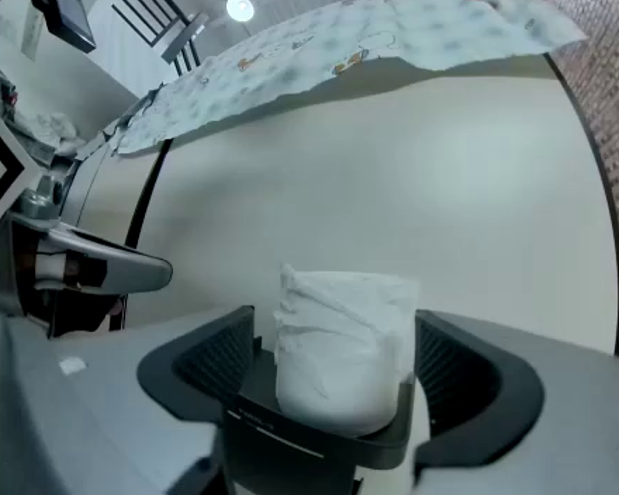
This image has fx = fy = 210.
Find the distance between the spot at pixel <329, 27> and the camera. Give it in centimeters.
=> Estimated at 30.7 cm.
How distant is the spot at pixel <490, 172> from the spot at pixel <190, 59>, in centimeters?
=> 381.5 cm
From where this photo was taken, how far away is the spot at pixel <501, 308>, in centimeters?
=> 14.9 cm, roughly.
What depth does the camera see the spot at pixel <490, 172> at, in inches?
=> Roughly 6.5 in.
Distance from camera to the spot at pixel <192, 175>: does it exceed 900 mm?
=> no
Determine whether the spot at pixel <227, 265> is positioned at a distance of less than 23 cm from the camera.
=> no
